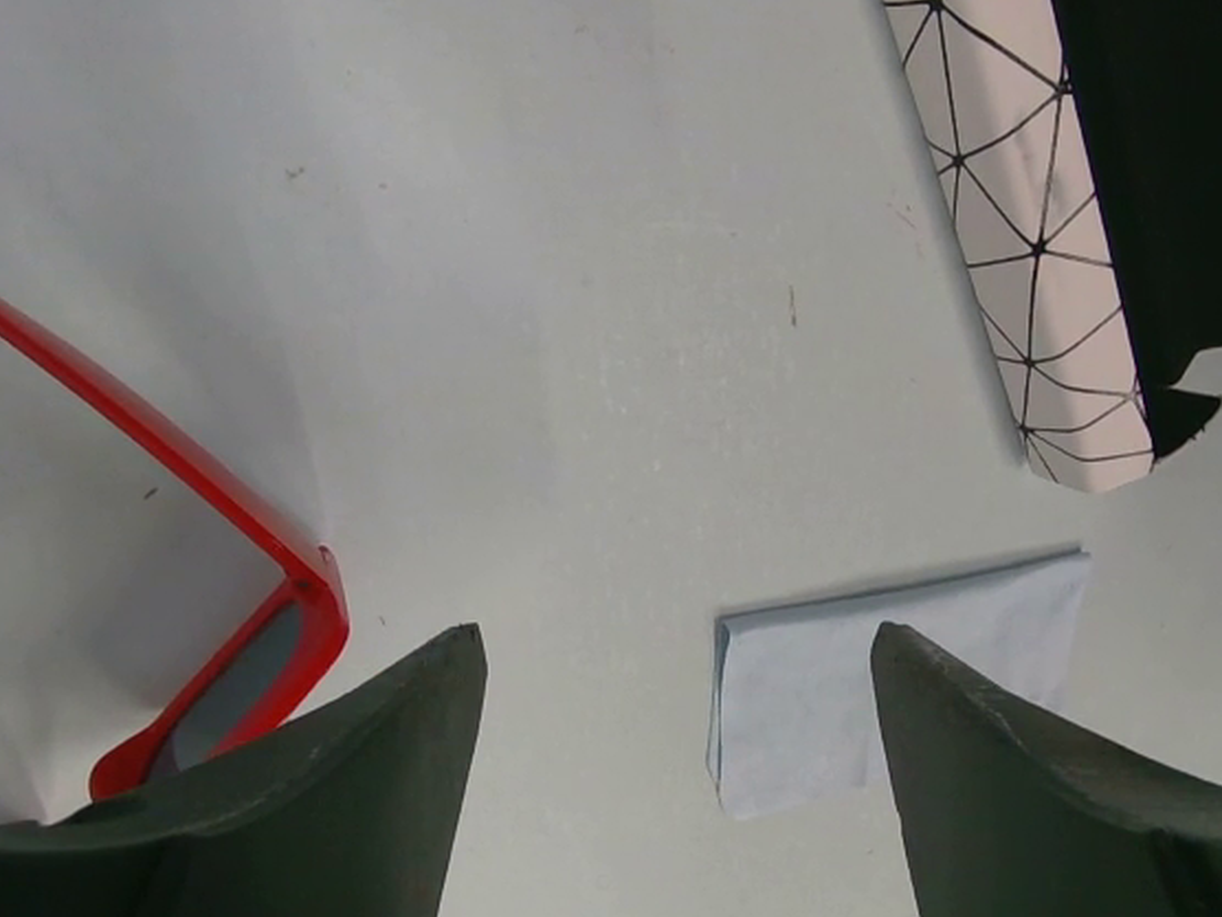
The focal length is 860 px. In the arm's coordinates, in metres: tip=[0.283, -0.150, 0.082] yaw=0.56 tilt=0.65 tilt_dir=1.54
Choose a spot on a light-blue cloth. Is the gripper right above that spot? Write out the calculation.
Light-blue cloth: pixel (796, 737)
Where the gripper would land: (560, 501)
Error right in the image ≈ 0.072 m
Error up in the image ≈ -0.089 m
Image right, in the arm's axes = (cos(yaw), sin(yaw)) = (cos(0.56), sin(0.56)) = (0.847, 0.531)
Image up, in the arm's axes = (-sin(yaw), cos(yaw)) = (-0.531, 0.847)
Move = error right · image right + error up · image up = 0.072 · (0.847, 0.531) + (-0.089) · (-0.531, 0.847) = (0.108, -0.037) m
New position = tip + move = (0.283, -0.150) + (0.108, -0.037) = (0.391, -0.187) m
Distance to move = √(0.108² + (-0.037)²) = 0.114 m
Lined up (within 0.02 m)? 0.114 ≥ 0.02, so no
